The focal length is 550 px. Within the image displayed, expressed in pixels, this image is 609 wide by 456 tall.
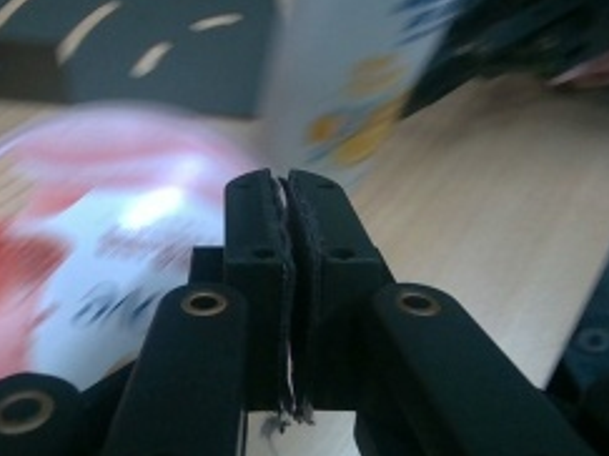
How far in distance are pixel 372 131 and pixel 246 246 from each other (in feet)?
0.420

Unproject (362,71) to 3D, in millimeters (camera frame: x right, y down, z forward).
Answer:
(17, -49, 170)

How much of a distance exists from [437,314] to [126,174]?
0.337 feet

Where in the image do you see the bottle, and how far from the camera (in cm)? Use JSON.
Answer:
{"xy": [374, 38], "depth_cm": 16.0}

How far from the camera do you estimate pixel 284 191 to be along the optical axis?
0.354ft

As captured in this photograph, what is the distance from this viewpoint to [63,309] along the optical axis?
12.7 centimetres

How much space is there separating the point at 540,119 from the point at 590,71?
0.149ft

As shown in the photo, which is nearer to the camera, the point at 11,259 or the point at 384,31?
the point at 11,259

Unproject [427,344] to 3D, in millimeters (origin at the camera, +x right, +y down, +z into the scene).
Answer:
(14, 14, 68)

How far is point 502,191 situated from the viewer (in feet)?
0.879

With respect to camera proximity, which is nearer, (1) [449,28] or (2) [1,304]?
(2) [1,304]

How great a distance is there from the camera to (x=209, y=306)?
2.93 inches

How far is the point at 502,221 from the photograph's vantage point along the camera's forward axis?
10.21 inches

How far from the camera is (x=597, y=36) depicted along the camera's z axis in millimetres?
211

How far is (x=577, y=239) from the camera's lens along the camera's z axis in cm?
26.4

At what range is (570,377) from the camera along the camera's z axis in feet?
0.797

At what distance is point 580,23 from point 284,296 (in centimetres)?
18.4
